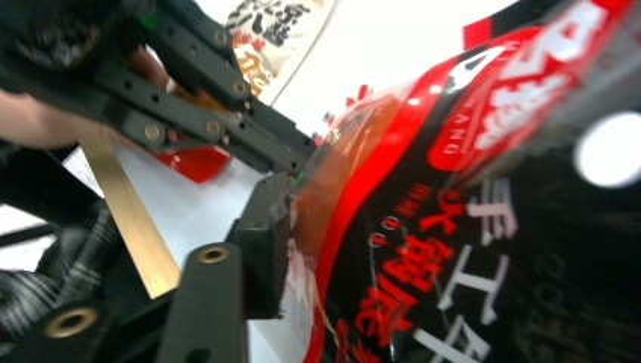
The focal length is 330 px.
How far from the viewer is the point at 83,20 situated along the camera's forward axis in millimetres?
110

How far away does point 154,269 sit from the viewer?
0.194 m

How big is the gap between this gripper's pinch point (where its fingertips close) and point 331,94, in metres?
0.087

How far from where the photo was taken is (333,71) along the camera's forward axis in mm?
186

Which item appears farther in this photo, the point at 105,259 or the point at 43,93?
the point at 105,259

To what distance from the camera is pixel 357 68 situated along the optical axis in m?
0.181

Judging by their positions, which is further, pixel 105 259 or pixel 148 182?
pixel 105 259

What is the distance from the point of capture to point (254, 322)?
0.143 m

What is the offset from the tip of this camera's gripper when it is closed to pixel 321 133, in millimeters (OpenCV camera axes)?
(-8, -31, 59)

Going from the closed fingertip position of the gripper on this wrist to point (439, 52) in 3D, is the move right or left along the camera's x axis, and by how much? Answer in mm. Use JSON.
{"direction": "right", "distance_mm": 52}

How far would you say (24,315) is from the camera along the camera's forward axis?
25.4 cm

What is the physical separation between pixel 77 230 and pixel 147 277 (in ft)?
0.592

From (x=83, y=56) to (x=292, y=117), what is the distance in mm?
97

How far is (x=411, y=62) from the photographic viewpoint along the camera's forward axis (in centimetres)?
17.0

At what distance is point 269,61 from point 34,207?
0.388 metres

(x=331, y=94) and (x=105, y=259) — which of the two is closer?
(x=331, y=94)

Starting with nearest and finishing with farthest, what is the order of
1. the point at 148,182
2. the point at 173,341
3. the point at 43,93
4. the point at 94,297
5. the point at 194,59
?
the point at 173,341 < the point at 43,93 < the point at 194,59 < the point at 148,182 < the point at 94,297

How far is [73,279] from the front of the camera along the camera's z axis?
0.803 feet

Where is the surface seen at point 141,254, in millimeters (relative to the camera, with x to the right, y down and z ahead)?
(-111, 46, 204)

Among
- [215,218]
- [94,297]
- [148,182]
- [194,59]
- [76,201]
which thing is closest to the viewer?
[194,59]

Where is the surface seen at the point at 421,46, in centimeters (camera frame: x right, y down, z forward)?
(5.3, -7.1, 17.2)

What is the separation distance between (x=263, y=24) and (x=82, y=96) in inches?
4.83

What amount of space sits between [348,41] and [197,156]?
0.355ft

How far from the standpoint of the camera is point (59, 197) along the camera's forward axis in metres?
0.400

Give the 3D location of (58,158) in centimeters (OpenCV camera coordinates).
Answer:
(-31.9, -2.8, 39.7)

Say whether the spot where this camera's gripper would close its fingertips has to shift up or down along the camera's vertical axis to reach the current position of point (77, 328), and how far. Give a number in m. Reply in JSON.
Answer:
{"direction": "down", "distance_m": 0.017}
